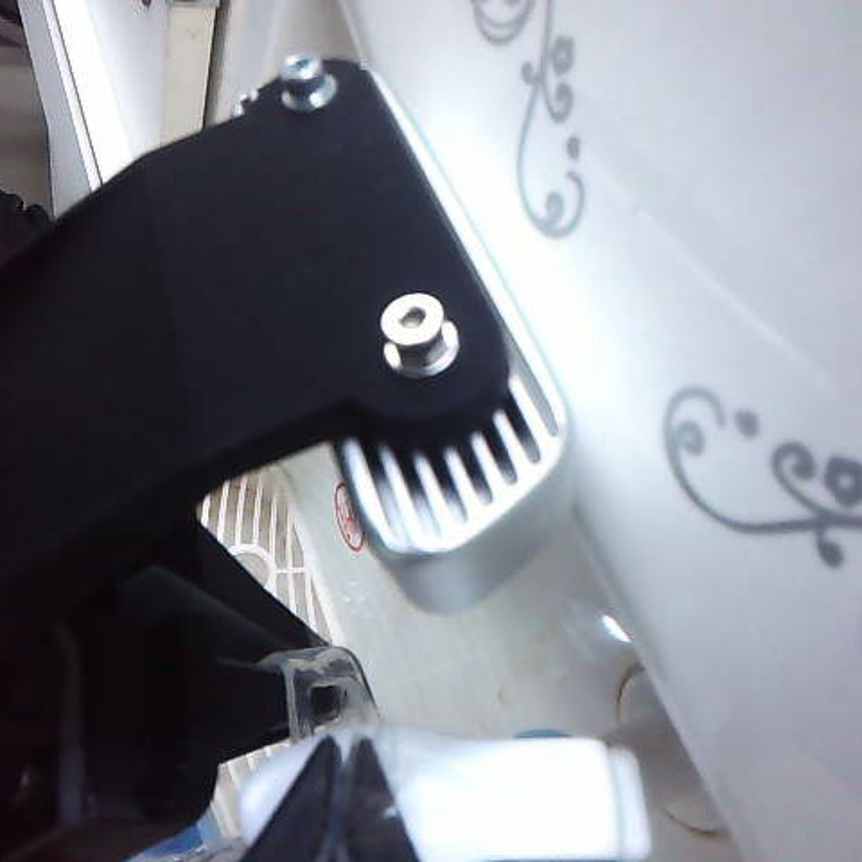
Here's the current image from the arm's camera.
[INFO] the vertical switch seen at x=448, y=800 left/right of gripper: right
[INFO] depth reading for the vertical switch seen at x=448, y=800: 10 centimeters
